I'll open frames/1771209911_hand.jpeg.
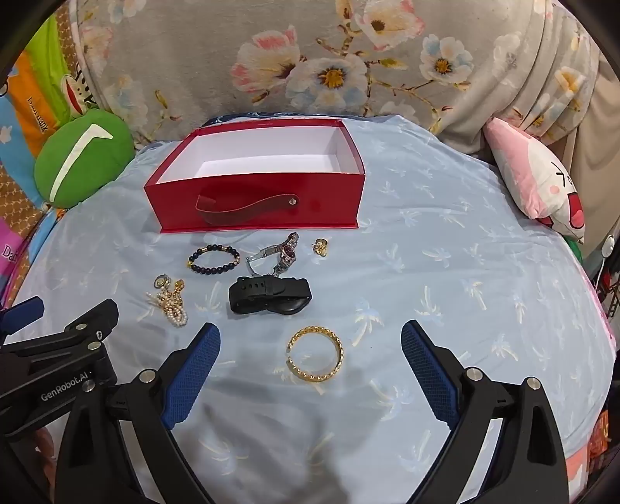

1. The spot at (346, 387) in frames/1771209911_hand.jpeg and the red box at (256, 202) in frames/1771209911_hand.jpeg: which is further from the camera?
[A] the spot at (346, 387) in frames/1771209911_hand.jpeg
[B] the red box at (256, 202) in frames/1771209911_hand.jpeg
B
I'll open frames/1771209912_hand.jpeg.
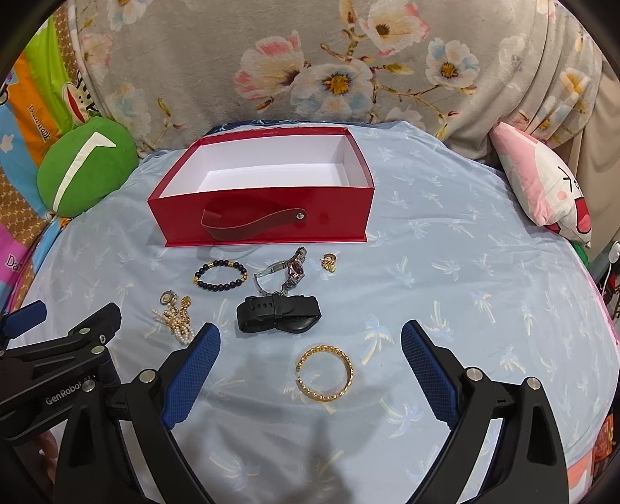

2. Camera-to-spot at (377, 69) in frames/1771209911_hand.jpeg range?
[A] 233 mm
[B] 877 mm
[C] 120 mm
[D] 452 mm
D
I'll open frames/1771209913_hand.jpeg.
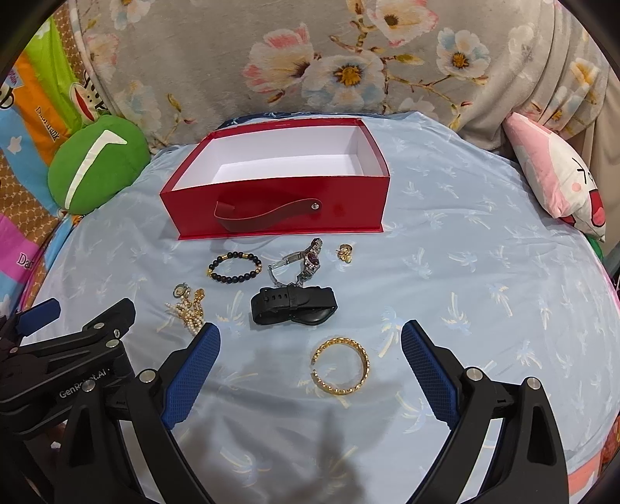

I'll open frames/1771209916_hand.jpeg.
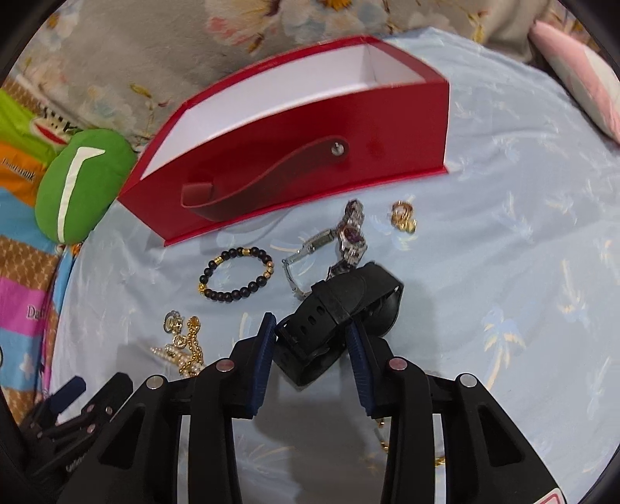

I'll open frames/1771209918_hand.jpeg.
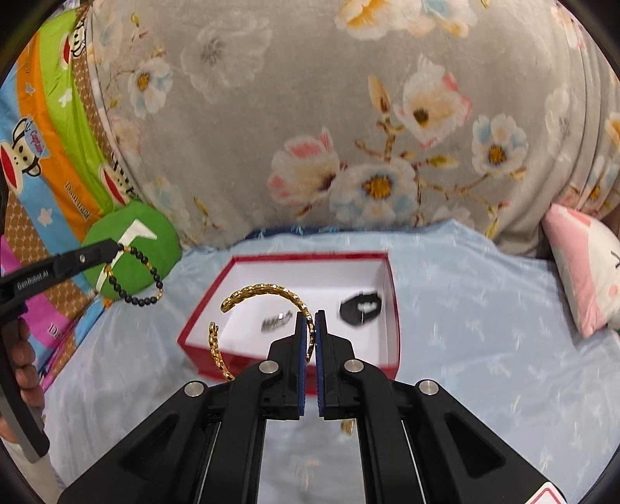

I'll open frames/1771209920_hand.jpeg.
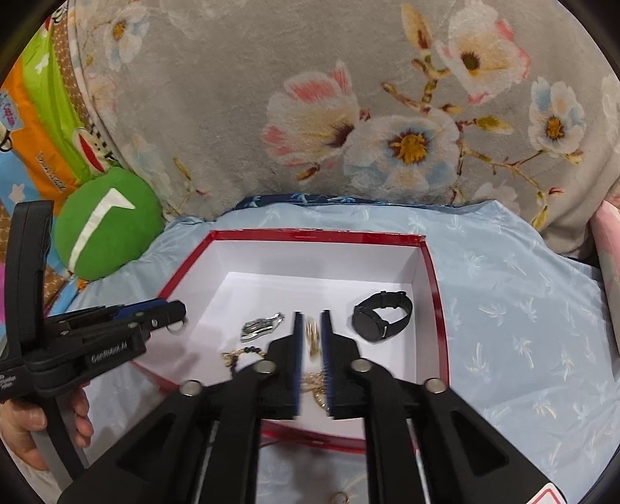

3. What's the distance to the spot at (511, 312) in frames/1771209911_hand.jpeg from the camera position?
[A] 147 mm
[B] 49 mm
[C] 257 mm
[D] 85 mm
C
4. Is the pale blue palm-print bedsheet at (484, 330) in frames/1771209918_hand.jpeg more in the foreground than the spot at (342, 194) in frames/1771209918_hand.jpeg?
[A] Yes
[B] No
A
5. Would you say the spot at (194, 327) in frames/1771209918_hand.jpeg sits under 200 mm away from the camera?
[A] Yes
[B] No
B
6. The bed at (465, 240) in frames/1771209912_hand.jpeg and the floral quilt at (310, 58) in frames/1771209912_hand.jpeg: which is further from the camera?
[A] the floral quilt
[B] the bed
A
